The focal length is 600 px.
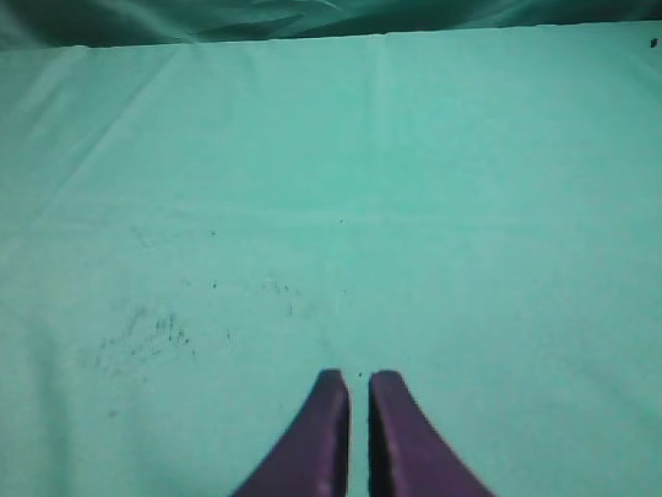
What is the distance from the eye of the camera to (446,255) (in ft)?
1.171

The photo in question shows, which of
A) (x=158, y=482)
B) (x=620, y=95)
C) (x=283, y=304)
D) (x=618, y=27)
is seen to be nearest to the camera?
(x=158, y=482)

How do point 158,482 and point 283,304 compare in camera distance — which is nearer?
point 158,482

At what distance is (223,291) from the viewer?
1.171ft

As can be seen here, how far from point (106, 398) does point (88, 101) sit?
37.8 cm

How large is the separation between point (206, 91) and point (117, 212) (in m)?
0.198

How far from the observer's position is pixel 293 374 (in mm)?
302

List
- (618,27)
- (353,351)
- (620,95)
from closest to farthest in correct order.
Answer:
1. (353,351)
2. (620,95)
3. (618,27)

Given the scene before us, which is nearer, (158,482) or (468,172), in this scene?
(158,482)

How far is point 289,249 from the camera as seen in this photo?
380 mm

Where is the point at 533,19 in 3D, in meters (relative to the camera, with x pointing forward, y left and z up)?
(0.643, -0.220, 0.249)

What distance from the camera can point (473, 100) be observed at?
50.9cm

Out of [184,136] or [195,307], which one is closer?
[195,307]

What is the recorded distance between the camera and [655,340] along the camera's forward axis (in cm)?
29.1

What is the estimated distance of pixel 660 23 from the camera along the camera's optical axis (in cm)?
59.2

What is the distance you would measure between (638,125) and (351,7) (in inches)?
13.95

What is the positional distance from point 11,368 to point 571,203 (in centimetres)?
34.0

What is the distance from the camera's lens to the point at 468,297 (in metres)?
0.329

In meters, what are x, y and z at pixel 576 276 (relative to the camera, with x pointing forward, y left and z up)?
(0.331, -0.137, -0.016)

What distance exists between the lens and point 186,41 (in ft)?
2.362

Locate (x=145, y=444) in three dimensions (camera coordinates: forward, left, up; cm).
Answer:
(28.1, 8.4, -8.9)

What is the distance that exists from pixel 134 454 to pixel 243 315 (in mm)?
90

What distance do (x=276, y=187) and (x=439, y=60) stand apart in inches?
9.69
